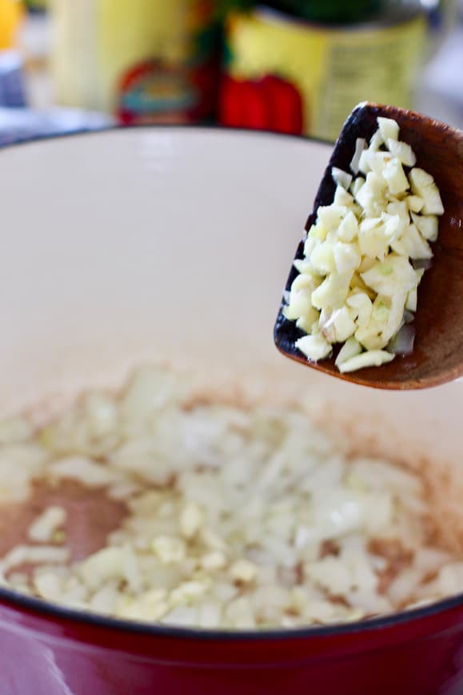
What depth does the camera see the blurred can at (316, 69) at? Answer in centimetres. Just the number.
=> 63.6
